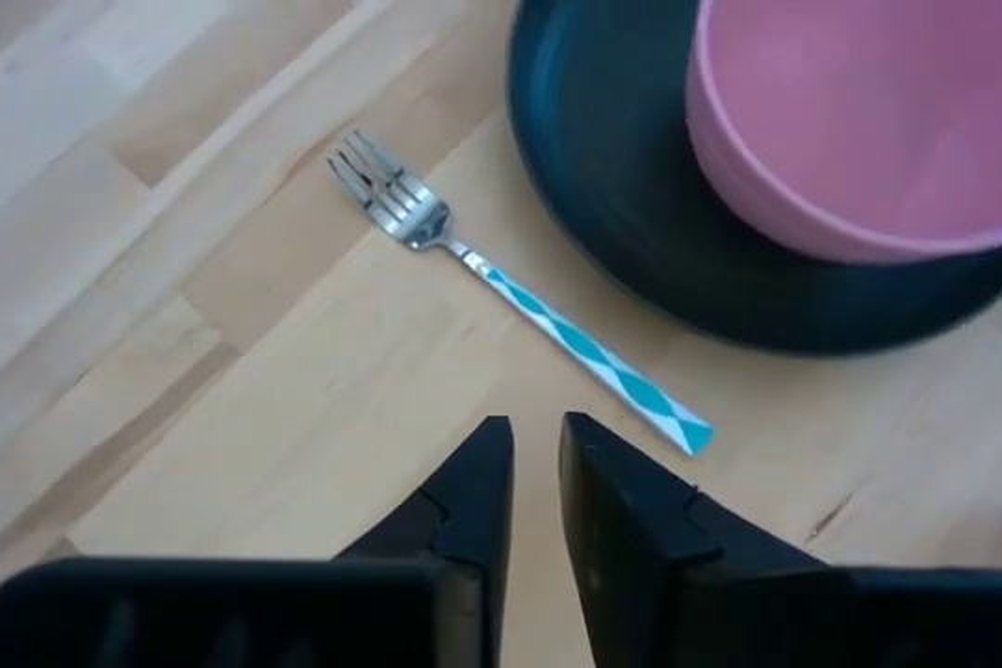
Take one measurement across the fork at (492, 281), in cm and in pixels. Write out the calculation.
True size ≈ 21.8 cm
Edges: (337, 150), (695, 454)
Size in pixels = √((695 - 337)² + (454 - 150)²) = 470 px
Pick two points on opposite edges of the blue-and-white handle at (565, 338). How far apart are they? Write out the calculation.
True size ≈ 13.6 cm
Edges: (462, 260), (706, 446)
Size in pixels = √((706 - 462)² + (446 - 260)²) = 307 px
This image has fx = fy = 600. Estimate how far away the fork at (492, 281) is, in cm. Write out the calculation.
Distance from the camera = focal length · true size / size in pixels = 600 · 21.8 / 470 = 27.8 cm
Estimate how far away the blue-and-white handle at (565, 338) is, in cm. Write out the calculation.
Distance from the camera = focal length · true size / size in pixels = 600 · 13.6 / 307 = 26.6 cm
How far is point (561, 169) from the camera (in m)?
0.277
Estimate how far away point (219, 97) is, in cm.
30.1
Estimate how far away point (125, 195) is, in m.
0.290
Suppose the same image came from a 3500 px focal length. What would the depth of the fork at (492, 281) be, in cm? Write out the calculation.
Distance from the camera = focal length · true size / size in pixels = 3500 · 21.8 / 470 = 162.3 cm
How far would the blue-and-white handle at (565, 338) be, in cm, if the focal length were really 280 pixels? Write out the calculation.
Distance from the camera = focal length · true size / size in pixels = 280 · 13.6 / 307 = 12.4 cm
